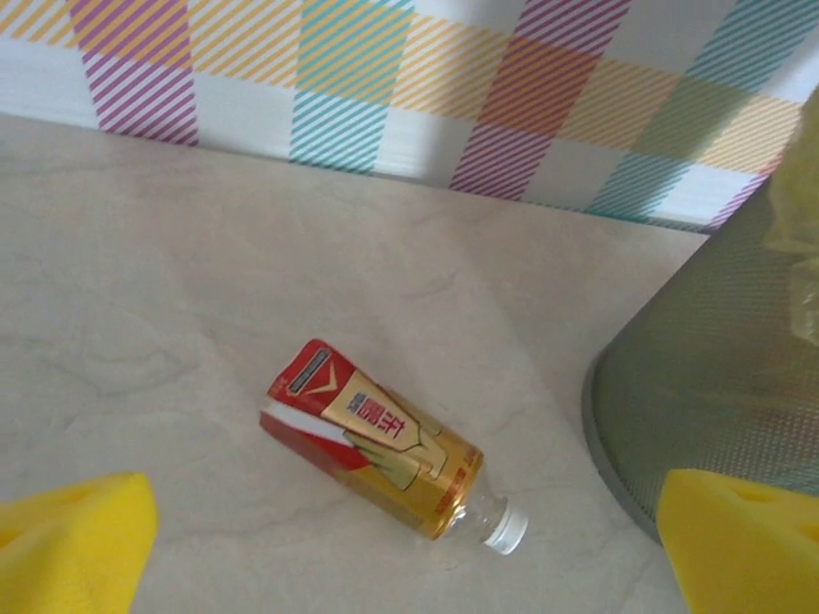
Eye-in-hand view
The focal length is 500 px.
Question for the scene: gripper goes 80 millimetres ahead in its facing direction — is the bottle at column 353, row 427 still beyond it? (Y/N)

Y

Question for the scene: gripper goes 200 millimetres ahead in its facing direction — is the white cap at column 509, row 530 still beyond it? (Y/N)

N

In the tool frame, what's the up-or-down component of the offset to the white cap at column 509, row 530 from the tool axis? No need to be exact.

down 186 millimetres

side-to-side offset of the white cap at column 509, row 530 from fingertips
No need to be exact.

right 66 millimetres

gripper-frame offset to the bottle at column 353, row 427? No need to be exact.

left 29 millimetres; down 124 millimetres; forward 171 millimetres

